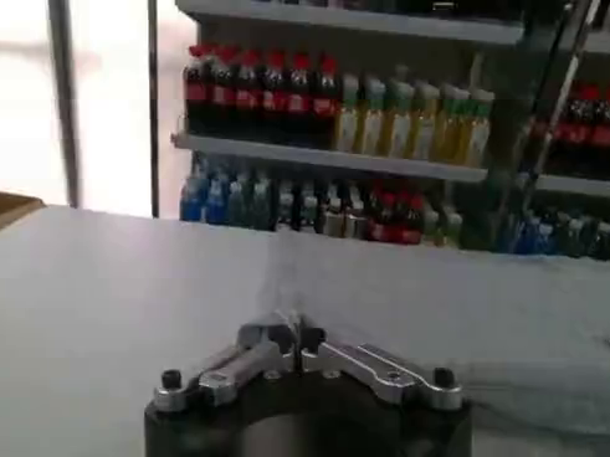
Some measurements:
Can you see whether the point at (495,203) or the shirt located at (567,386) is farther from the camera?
point at (495,203)

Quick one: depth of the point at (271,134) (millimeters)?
1167

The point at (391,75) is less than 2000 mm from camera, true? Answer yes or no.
Yes.

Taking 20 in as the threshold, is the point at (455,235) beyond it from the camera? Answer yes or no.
Yes.

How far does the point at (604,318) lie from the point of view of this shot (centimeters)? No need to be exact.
37

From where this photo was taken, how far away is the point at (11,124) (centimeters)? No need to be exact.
178

